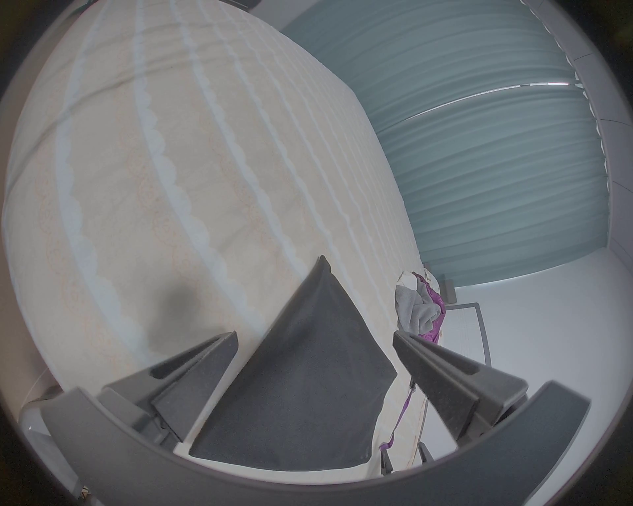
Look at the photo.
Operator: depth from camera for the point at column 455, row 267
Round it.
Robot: 1.44m.
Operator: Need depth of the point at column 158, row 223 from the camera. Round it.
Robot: 0.09m.
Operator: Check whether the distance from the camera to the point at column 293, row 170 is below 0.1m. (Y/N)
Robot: N.
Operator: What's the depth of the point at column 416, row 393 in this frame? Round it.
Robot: 0.58m.
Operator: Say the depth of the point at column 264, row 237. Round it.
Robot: 0.16m.
